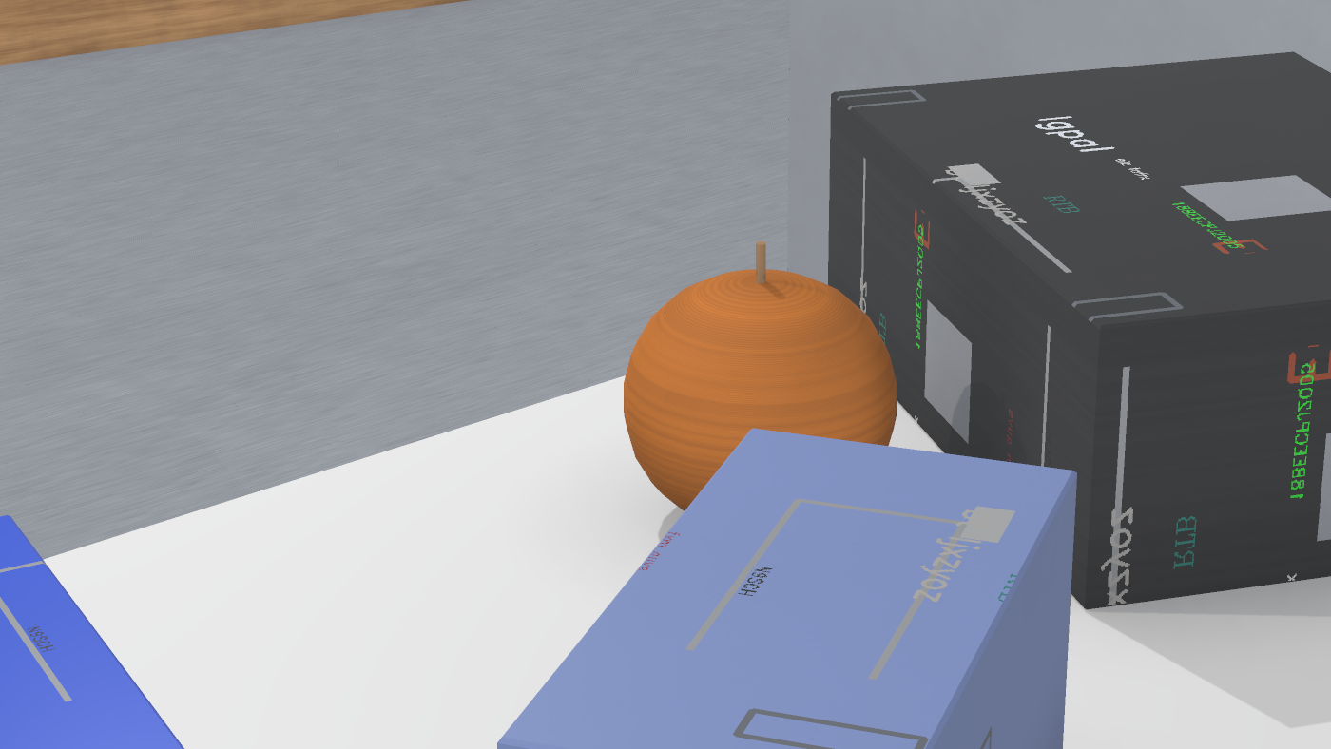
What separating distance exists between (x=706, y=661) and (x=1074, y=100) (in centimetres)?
35.8

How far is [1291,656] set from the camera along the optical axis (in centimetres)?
65.0

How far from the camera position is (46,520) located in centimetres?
264.6

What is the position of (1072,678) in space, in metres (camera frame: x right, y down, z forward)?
(0.092, 0.069, 0.641)

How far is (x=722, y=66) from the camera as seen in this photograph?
403.2 cm

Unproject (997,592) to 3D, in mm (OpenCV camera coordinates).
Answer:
(60, 40, 514)

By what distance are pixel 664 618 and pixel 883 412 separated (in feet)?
0.65

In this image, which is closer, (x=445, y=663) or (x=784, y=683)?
(x=784, y=683)

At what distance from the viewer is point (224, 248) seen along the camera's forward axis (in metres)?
3.34

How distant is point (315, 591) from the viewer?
684mm

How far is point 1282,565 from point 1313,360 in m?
0.05

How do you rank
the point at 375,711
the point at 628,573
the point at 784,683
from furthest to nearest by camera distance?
1. the point at 628,573
2. the point at 375,711
3. the point at 784,683

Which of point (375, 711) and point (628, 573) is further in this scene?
point (628, 573)

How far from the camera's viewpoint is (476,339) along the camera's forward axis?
10.044ft

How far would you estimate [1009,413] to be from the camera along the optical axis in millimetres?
705

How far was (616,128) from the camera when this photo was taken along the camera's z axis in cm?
376.0

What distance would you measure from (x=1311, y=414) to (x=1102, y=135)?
0.14 metres

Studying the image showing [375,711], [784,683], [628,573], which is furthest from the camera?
[628,573]

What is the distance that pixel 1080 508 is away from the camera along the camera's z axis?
0.67m

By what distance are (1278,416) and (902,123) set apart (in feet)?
0.54

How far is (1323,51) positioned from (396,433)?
1519mm

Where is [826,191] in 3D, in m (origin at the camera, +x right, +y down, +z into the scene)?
(0.102, -0.116, 1.787)
